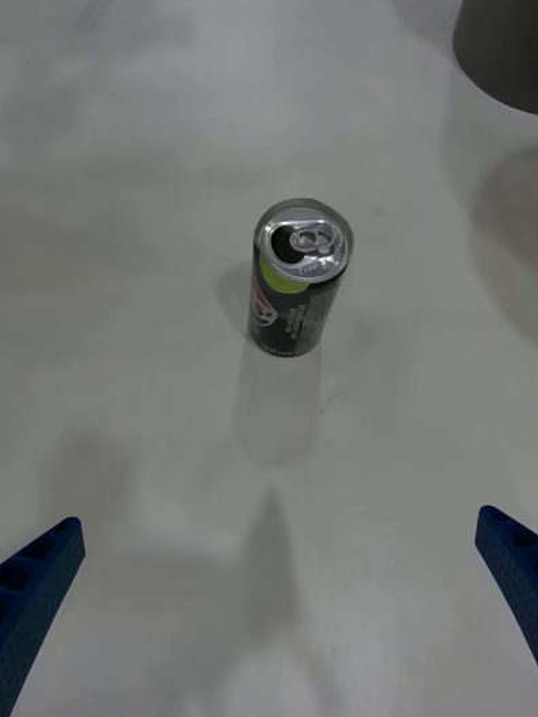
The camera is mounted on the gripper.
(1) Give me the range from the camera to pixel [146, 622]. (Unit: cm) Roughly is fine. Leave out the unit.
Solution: 28
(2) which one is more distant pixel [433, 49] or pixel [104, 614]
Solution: pixel [433, 49]
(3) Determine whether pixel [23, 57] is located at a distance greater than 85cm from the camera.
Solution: no
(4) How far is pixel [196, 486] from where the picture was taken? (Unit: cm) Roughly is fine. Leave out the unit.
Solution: 32
